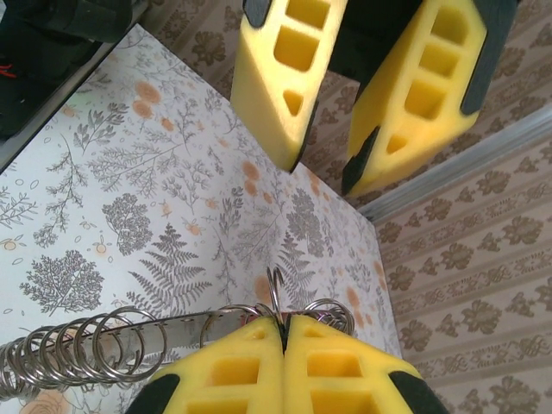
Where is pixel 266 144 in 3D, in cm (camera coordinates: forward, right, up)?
(9.9, -0.4, 1.8)

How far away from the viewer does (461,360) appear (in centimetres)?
63.0

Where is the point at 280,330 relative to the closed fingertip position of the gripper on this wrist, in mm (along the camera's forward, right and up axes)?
(-12, -1, 6)

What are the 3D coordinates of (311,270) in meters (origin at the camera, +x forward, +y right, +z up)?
(0.581, 0.057, -0.109)

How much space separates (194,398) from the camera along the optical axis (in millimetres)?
57

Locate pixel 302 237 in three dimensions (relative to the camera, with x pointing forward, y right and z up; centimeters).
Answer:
(60.8, 4.3, -5.6)

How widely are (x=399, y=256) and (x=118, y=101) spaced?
0.710m

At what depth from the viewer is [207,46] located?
65.4 cm

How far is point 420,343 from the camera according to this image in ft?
2.291

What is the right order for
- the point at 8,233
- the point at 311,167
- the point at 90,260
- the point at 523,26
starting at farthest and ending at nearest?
the point at 311,167, the point at 523,26, the point at 90,260, the point at 8,233

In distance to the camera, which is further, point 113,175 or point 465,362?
point 465,362

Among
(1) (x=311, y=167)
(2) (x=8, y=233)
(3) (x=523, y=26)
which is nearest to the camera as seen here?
(2) (x=8, y=233)

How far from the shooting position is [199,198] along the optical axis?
46.0 centimetres

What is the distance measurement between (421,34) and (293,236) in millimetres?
506

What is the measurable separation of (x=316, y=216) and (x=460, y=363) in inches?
15.25

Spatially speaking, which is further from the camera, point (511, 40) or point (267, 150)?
point (511, 40)

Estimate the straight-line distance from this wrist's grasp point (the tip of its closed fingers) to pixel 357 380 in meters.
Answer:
0.036

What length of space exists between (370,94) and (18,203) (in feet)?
1.020

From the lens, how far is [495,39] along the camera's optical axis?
96 mm

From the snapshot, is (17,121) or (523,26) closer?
(17,121)

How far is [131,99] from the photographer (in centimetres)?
45.4

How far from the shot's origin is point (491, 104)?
731 mm

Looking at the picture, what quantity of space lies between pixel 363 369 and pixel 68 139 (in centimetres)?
39.2

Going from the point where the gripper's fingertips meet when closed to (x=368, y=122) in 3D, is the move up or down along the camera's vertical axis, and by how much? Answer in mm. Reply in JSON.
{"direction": "up", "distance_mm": 63}

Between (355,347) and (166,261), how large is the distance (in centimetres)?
33.4

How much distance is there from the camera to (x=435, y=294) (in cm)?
73.1

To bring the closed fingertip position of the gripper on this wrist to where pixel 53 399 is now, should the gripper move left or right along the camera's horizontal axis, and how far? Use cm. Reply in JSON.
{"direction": "left", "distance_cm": 16.6}
